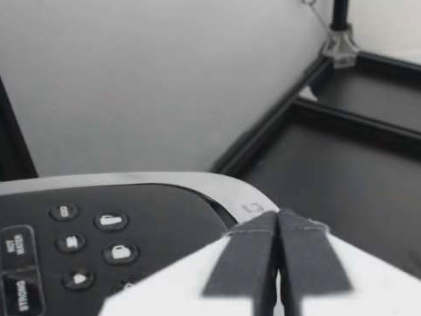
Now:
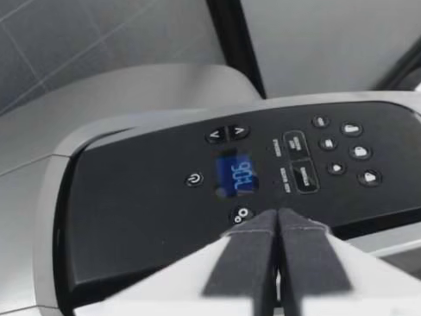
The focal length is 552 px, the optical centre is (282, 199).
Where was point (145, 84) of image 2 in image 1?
out of view
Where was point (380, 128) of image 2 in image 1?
[153, 218]
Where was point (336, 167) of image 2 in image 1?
[78, 278]
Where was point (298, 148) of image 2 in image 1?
[20, 252]
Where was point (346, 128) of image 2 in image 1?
[103, 219]
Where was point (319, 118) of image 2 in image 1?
[62, 207]
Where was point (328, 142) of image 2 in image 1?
[71, 240]
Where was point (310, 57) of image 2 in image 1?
[107, 154]
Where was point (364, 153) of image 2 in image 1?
[127, 254]
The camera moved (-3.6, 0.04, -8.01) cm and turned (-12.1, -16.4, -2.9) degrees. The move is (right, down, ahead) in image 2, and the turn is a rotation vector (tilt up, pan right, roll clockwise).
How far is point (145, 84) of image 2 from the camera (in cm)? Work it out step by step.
Same point in image 1: out of view, so can't triangulate
Estimated depth ≈ 32.0 cm
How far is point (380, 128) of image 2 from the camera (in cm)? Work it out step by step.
Same point in image 1: (153, 218)
Lens distortion: small
With the camera's turn undone = (153, 218) rotated by (12.1, 16.4, 2.9) degrees = (315, 98)
Shift in x = 315 − 380 = -65 px
Pixels from centre = 315 − 282 = 33 px
Depth = (focal length × move right − pixels from centre × move ahead) / shift = (552 × (-3.6) − 33 × (-8.01)) / (-65) = (-1987.2 − (-264.33)) / (-65) = -1722.87 / (-65) = 26.5 cm
